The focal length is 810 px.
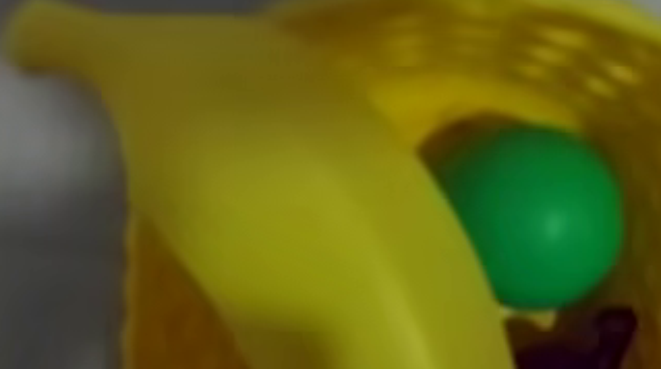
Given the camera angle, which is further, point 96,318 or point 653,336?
point 96,318

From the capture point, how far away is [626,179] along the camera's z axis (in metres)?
0.28

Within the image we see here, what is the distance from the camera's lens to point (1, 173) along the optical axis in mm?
350

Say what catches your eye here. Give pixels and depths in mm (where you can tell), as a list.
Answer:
- banana (305,258)
- green pear (533,208): 264 mm

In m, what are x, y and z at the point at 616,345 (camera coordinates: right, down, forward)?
(0.105, 0.060, 0.280)

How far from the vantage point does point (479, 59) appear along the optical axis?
0.27 m

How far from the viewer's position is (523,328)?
302 mm

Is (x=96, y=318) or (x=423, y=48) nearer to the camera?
(x=423, y=48)

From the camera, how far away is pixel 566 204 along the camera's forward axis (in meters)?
0.26

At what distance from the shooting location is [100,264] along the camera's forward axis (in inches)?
13.69

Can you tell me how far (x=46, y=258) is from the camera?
351 millimetres

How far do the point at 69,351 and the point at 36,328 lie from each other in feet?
0.07

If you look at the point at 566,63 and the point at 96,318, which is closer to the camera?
the point at 566,63

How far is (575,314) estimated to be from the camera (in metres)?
0.30

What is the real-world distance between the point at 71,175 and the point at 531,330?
20.8cm

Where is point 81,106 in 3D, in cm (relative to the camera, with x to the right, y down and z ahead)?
(-11.0, -3.4, 34.2)

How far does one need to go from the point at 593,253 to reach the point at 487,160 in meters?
0.05

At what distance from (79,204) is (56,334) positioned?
0.205 feet
